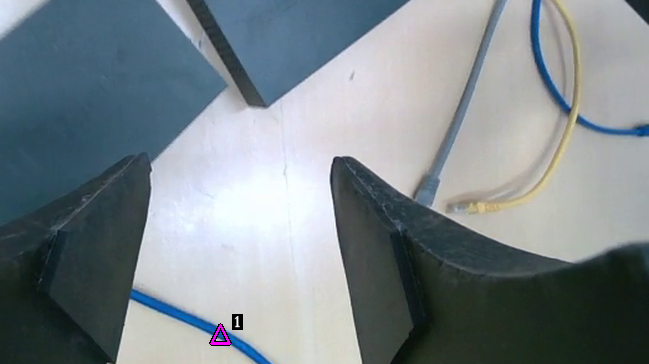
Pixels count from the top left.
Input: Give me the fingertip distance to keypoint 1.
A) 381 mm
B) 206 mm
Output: B
